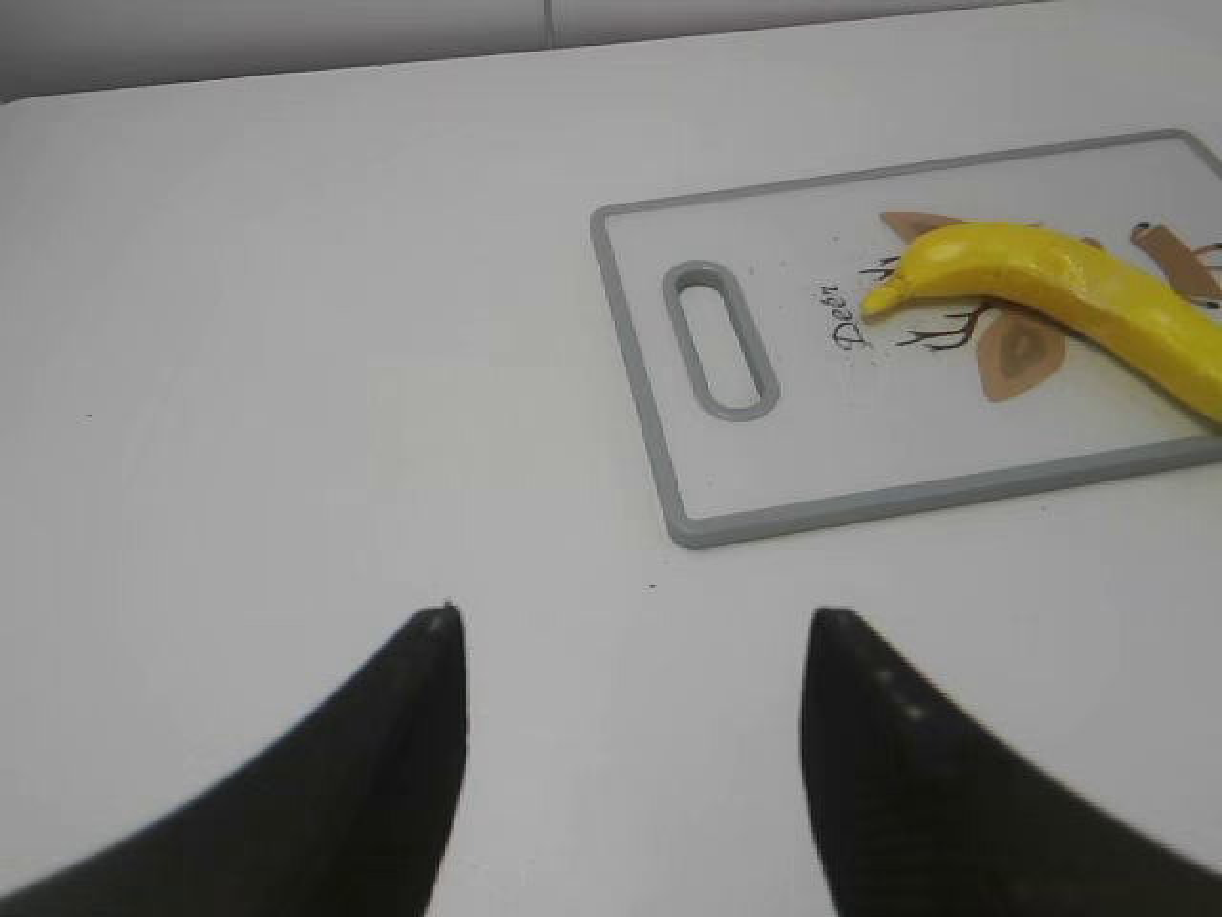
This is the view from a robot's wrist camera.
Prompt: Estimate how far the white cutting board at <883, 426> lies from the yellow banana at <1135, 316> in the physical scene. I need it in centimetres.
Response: 12.4

